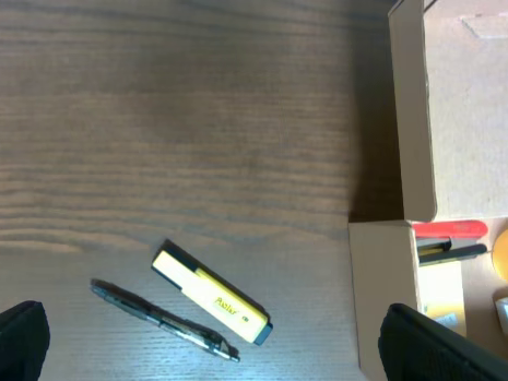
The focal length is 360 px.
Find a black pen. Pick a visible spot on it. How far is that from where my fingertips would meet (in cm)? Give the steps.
Where the fingertips would meet: pixel (208, 322), depth ≈ 9.5 cm
Black pen: pixel (182, 328), depth ≈ 30.6 cm
Forward = object depth - fingertip depth = 30.6 - 9.5 = 21.1 cm
Right of the fingertips ≈ -2.4 cm
Down from the fingertips ≈ 8.0 cm
Straight-line distance = √(forward² + right² + down²) = √(21.1² + (-2.4)² + 8.0²) = 22.7 cm
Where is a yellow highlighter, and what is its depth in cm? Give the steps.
Pixel: (176, 265)
Edge pixels: (158, 253), (266, 336)
Size in pixels = √((266 - 158)² + (336 - 253)²) = 136 px
True size ≈ 11.6 cm
Distance = focal length × true size / size in pixels = 360 × 11.6 / 136 = 30.7 cm
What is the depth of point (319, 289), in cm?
31.8
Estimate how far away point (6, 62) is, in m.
0.322
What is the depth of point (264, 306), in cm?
31.6
